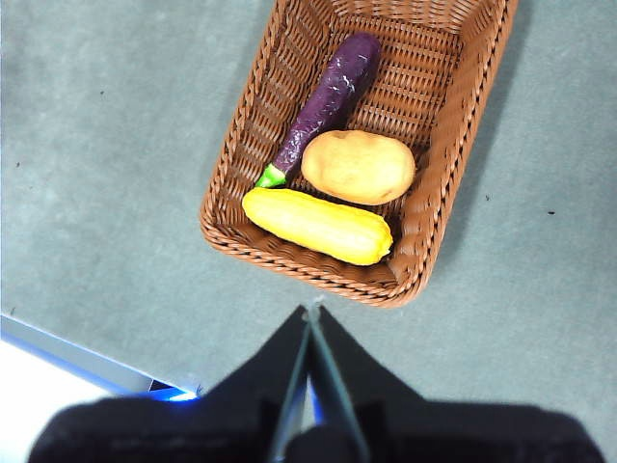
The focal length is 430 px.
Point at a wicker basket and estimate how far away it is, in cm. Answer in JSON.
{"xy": [442, 45], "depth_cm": 40.8}
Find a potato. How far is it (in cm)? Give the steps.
Position in the image: (359, 166)
Edges: (304, 153), (412, 179)
Size in the image = √((412 − 304)² + (179 − 153)²) = 111 px
Real size ≈ 8.9 cm
Depth = focal length × real size / size in the image = 430 × 8.9 / 111 = 34.5 cm
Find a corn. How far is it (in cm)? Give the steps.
Position in the image: (350, 233)
Edges: (243, 198), (388, 247)
Size in the image = √((388 − 243)² + (247 − 198)²) = 153 px
Real size ≈ 13.1 cm
Depth = focal length × real size / size in the image = 430 × 13.1 / 153 = 36.8 cm
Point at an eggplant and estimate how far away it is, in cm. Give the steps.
Position in the image: (350, 72)
Edges: (283, 184), (372, 36)
Size in the image = √((372 − 283)² + (184 − 36)²) = 173 px
Real size ≈ 14.8 cm
Depth = focal length × real size / size in the image = 430 × 14.8 / 173 = 36.8 cm
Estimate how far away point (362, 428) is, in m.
0.067
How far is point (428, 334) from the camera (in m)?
0.380
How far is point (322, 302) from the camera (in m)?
0.399
